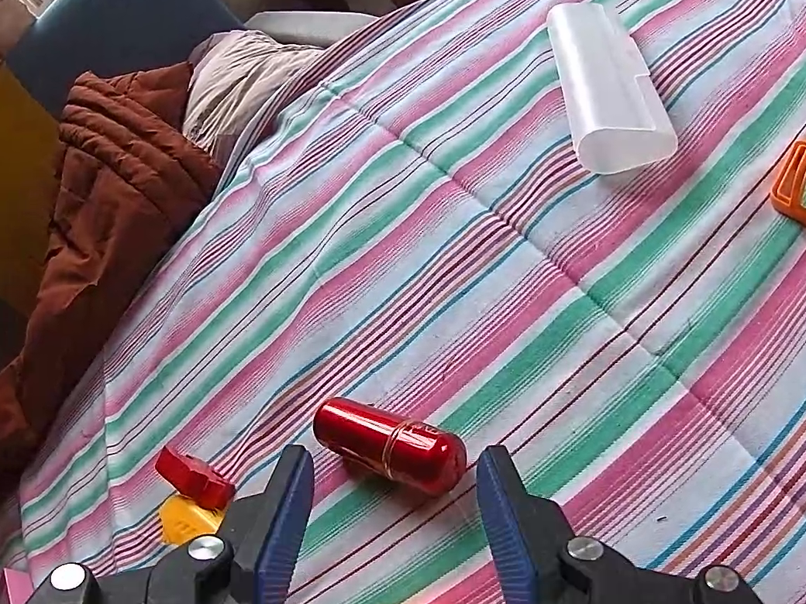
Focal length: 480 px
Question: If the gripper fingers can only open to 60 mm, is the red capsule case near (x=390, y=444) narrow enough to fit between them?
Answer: Yes.

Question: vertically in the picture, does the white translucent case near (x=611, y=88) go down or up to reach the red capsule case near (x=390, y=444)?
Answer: Down.

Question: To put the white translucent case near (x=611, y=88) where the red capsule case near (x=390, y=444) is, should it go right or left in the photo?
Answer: Left.

